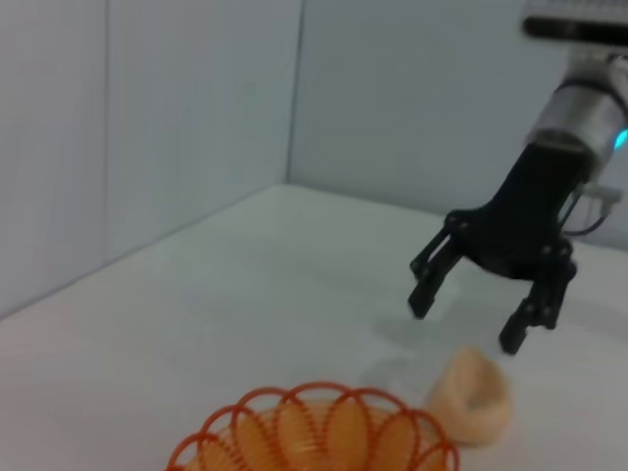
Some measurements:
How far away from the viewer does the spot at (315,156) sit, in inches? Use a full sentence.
The estimated depth of the spot at (315,156) from the camera is 39.7 inches.
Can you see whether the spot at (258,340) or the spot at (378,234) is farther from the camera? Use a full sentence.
Comparing the spot at (378,234) and the spot at (258,340), the more distant object is the spot at (378,234).
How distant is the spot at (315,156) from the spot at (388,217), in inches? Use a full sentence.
The spot at (388,217) and the spot at (315,156) are 5.7 inches apart.
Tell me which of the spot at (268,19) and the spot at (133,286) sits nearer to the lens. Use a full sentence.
Between the spot at (268,19) and the spot at (133,286), the one more in the foreground is the spot at (133,286).
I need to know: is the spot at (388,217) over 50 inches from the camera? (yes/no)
no
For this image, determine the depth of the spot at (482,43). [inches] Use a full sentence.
The camera sees the spot at (482,43) at a depth of 35.1 inches.
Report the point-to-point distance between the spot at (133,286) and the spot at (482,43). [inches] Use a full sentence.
In the real scene, the spot at (133,286) and the spot at (482,43) are separated by 19.4 inches, point to point.
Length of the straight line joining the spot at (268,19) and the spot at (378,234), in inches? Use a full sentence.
The real-world distance between the spot at (268,19) and the spot at (378,234) is approximately 10.7 inches.
